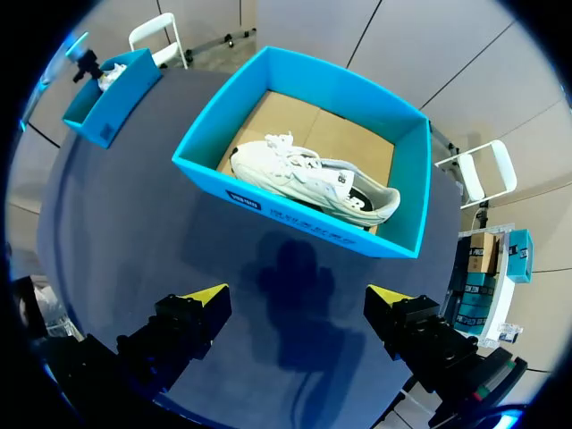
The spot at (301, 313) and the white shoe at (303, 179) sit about 0.248 metres from each other.
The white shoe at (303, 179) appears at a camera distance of 0.261 metres.
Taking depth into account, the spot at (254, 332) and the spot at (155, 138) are 0.497 metres apart.
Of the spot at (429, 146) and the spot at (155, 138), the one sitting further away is the spot at (155, 138).
